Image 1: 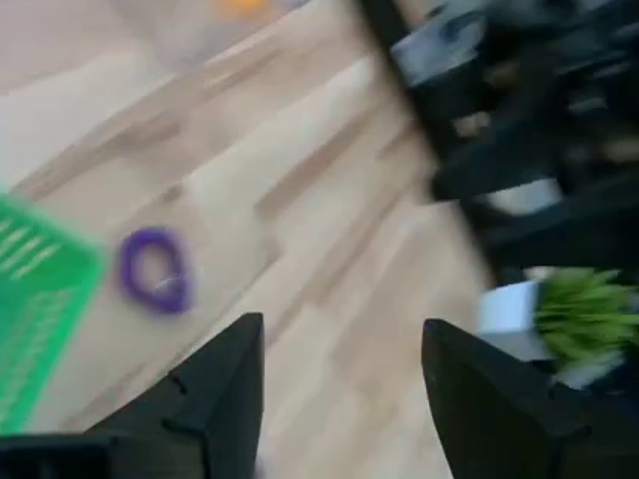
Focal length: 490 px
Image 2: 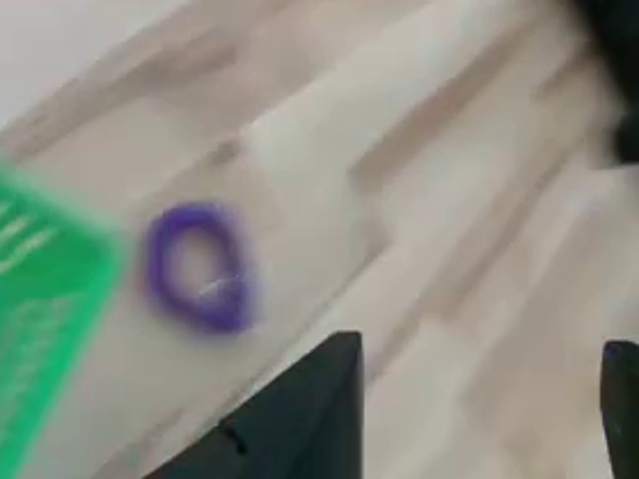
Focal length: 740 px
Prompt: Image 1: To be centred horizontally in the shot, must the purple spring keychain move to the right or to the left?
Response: right

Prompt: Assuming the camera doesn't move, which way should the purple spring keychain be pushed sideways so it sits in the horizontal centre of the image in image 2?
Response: right

